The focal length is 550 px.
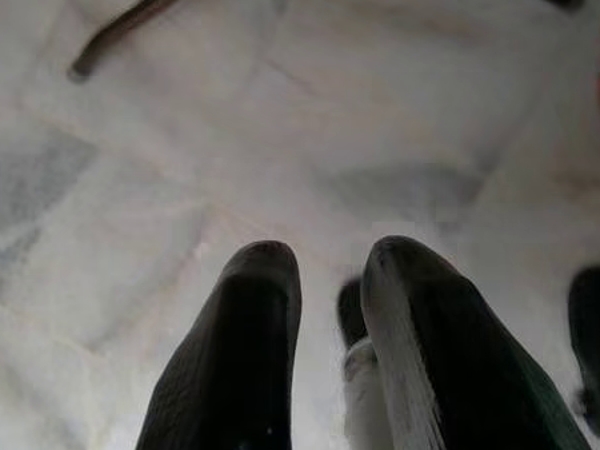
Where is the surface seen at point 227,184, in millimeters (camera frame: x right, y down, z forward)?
(-90, -50, 680)

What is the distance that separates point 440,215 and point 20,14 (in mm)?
645

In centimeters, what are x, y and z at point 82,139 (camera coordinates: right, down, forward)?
(-28.4, -11.1, 70.8)

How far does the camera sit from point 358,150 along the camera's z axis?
66.4 cm

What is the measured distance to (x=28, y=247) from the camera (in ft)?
2.328

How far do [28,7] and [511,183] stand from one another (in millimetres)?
696

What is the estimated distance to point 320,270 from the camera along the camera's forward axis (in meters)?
0.664

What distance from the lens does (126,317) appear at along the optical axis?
2.260 ft

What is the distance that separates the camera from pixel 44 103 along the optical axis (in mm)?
724

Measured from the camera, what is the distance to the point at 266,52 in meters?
0.681

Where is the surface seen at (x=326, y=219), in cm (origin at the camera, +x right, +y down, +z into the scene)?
(3.1, -0.6, 66.6)

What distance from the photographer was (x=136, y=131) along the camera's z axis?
0.697 m

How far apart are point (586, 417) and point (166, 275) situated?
514mm

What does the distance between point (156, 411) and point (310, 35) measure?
26.05 inches

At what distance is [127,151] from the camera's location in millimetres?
697

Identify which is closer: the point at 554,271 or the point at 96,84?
the point at 554,271

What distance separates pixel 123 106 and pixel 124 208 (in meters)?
0.133

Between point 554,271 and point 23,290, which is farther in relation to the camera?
point 23,290

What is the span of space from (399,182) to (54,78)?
1.565 ft

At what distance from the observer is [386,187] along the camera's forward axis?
0.659m
